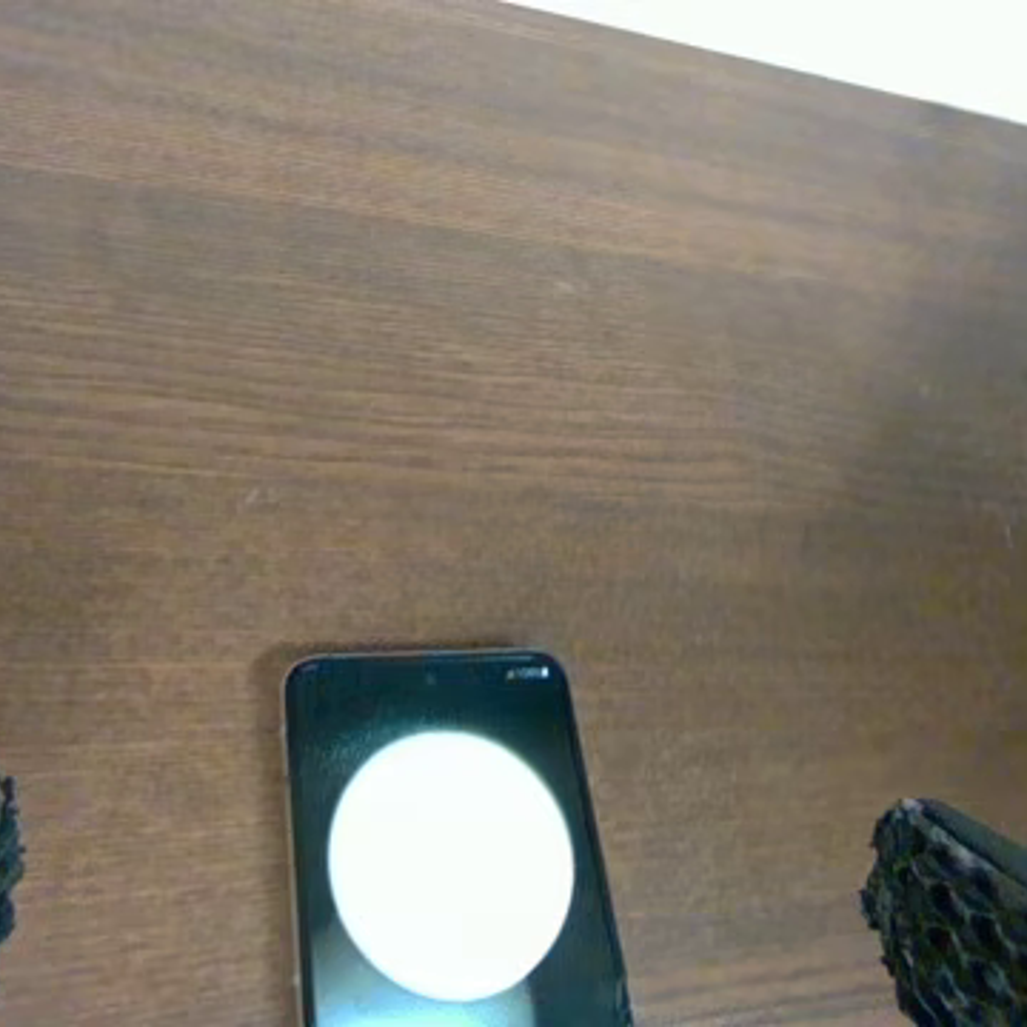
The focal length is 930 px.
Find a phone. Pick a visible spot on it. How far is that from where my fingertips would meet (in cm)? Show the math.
Where the fingertips would meet: at (453, 843), depth ≈ 9.5 cm
Phone: at (452, 902), depth ≈ 20.2 cm
Ahead = object depth - fingertip depth = 20.2 - 9.5 = 10.7 cm
Right of the fingertips ≈ -0.1 cm
Down from the fingertips ≈ 5.1 cm
Straight-line distance = sqrt(ahead^2 + right^2 + down^2) = sqrt(10.7^2 + (-0.1)^2 + 5.1^2) = 11.9 cm
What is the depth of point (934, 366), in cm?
36.7
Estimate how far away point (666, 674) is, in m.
0.258
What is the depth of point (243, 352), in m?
0.272
